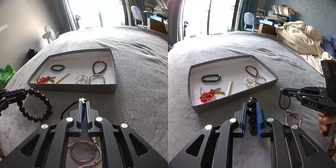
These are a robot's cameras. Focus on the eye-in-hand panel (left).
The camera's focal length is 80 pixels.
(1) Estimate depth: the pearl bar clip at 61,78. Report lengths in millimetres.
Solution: 263 millimetres
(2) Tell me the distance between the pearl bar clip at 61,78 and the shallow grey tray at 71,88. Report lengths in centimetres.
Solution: 8.2 centimetres
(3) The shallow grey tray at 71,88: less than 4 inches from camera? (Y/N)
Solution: N
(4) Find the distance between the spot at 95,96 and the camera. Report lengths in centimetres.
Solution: 19.1 centimetres
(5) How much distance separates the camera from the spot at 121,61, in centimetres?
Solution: 26.2 centimetres
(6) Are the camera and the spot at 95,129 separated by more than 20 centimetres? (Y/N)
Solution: N
